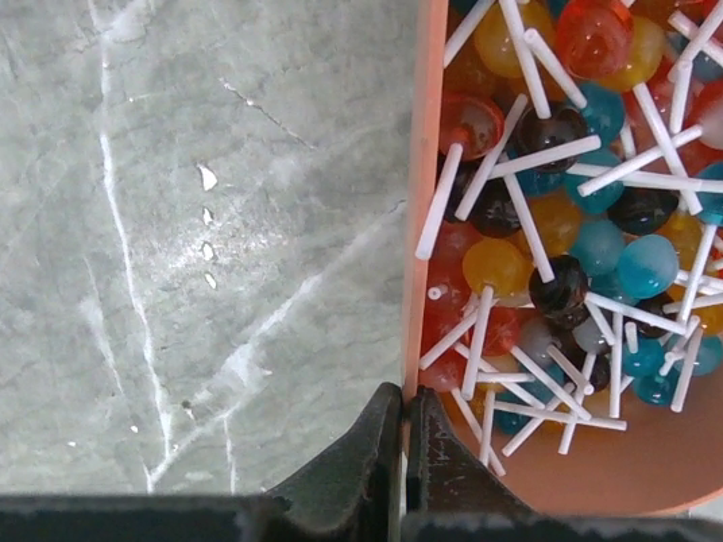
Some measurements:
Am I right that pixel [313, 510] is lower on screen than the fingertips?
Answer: yes
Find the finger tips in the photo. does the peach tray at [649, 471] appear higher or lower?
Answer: lower
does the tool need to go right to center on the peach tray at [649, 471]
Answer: yes
